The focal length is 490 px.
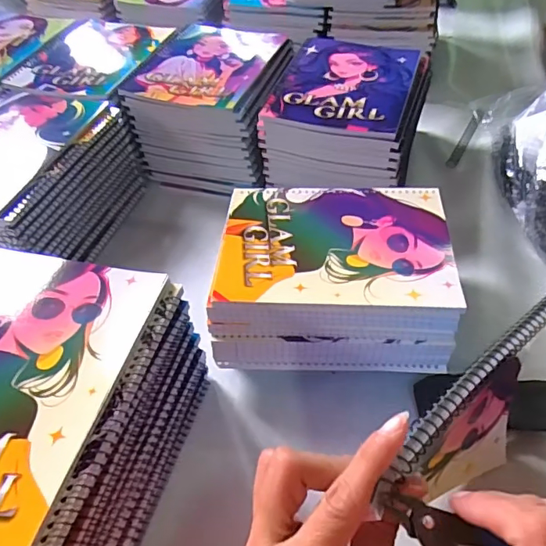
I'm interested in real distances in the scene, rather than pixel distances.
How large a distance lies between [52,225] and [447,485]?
0.425 m

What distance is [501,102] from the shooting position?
0.661 m

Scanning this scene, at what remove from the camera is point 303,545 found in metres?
0.197

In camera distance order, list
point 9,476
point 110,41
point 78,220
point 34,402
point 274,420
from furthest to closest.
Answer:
point 110,41, point 78,220, point 274,420, point 34,402, point 9,476

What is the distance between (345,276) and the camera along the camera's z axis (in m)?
0.403

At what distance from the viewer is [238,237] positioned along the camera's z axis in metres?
0.440

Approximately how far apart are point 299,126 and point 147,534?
401 mm

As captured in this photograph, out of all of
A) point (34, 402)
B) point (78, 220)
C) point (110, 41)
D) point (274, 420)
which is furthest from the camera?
point (110, 41)

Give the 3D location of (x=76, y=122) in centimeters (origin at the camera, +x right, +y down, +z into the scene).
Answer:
(-21.5, -16.5, 53.7)

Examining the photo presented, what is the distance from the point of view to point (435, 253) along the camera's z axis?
41.3 cm

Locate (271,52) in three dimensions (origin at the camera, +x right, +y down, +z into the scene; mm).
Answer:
(-3, -286, 637)

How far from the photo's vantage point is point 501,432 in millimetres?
371

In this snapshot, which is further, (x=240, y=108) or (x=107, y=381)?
(x=240, y=108)

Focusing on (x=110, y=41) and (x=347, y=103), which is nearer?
(x=347, y=103)

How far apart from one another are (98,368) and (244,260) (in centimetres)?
15.5

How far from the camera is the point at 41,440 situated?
0.275 m

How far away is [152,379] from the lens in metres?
0.327

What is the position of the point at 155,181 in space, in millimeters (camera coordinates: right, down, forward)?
(-152, -118, 633)

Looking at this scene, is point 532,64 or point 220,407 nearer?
point 220,407

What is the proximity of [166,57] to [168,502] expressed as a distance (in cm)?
51.4

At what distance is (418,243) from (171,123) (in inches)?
12.72

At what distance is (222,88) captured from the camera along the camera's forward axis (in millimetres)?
567

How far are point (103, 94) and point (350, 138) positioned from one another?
11.64 inches
